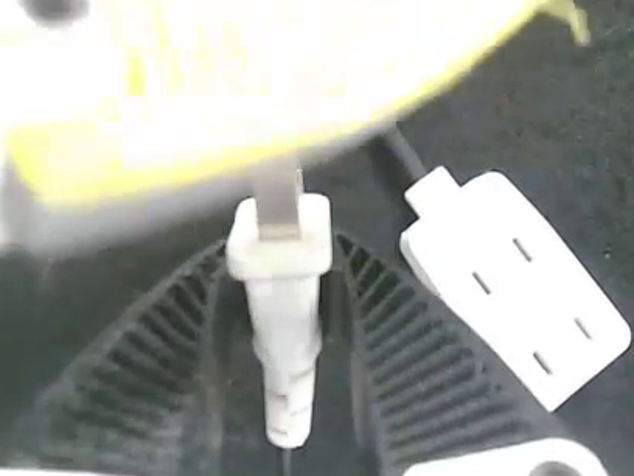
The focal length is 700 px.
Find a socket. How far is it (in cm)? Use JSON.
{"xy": [518, 299], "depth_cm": 15.3}
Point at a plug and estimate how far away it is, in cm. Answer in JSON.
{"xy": [288, 343], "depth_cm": 11.8}
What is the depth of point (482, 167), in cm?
17.7
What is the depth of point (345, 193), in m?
0.174
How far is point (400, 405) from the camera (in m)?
0.088
